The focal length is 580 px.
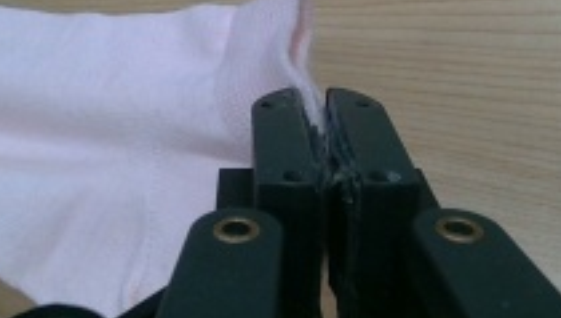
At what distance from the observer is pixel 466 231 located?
0.072 metres

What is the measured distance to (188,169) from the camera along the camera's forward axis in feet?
0.410

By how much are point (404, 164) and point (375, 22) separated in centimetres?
12.7

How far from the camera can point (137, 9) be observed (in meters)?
0.238

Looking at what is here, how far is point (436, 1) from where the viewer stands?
0.191m

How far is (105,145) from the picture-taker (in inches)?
5.26

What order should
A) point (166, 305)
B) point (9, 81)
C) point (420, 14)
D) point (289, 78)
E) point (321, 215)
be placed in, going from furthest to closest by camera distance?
point (420, 14) → point (9, 81) → point (289, 78) → point (321, 215) → point (166, 305)

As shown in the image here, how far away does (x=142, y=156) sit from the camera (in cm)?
12.8

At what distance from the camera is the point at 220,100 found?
115 mm

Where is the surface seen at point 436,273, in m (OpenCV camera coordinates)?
(0.017, 0.012, 0.064)

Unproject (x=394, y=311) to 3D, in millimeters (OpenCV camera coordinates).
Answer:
(15, 20, 81)

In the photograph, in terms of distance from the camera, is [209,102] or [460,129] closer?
[209,102]

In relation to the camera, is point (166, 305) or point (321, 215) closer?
point (166, 305)

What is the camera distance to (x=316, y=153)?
0.089 m

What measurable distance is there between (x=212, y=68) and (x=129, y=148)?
2.7 centimetres

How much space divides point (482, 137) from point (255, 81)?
0.263ft

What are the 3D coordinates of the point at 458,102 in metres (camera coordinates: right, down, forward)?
(0.052, -0.017, 0.170)

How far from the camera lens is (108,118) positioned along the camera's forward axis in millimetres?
132

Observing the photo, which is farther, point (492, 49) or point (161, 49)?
point (492, 49)

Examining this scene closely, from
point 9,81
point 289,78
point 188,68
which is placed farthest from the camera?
point 9,81

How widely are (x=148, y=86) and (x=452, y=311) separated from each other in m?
0.087

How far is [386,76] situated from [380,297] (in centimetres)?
11.4

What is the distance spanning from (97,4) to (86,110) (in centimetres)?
13.1
